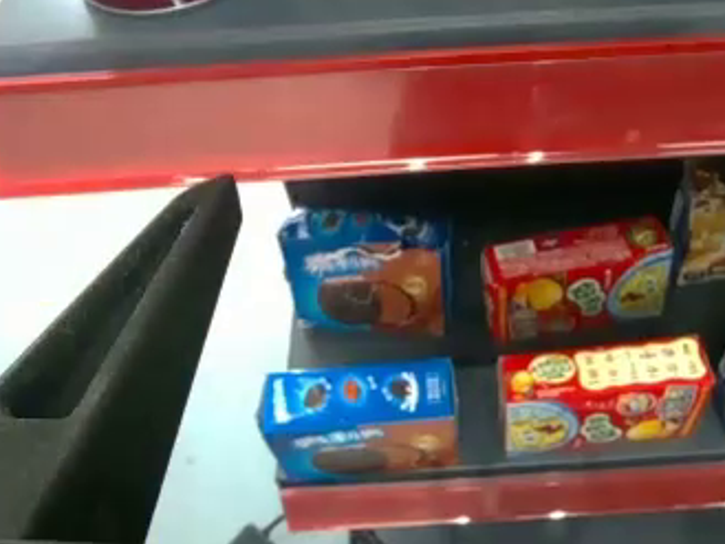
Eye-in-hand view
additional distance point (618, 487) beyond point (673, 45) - 12.9in
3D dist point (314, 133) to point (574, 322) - 16.2in
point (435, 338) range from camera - 25.0in
